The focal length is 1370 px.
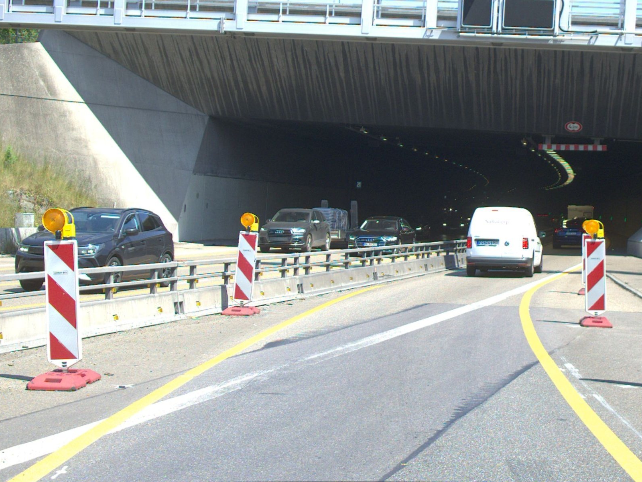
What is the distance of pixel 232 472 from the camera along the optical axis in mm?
8232

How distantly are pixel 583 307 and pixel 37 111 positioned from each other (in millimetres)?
37912

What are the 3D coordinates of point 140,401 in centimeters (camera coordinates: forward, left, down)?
(1100, 144, 127)

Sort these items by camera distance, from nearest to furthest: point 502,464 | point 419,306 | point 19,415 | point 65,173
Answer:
point 502,464 → point 19,415 → point 419,306 → point 65,173

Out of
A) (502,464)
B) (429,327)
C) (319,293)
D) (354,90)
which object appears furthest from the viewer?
(354,90)

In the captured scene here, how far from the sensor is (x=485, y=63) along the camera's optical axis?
188 feet

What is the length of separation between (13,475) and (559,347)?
9.35 m

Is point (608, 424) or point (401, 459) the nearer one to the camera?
point (401, 459)

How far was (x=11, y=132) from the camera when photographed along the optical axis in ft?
183

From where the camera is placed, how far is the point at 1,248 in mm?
42085

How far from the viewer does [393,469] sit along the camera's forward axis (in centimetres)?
845

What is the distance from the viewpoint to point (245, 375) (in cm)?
1288

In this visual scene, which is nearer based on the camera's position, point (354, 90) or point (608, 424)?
point (608, 424)

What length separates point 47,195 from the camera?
2108 inches

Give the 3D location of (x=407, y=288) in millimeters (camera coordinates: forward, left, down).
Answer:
(27865, -1754, 957)

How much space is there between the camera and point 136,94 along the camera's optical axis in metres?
60.6

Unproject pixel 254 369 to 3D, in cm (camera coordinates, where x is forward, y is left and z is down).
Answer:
(1326, 64, 123)

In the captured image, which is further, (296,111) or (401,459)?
(296,111)

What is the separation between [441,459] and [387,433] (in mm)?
1024

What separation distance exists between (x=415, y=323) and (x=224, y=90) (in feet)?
144

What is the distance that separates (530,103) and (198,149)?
14.9 m

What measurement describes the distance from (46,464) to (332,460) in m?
1.78

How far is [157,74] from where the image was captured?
202ft
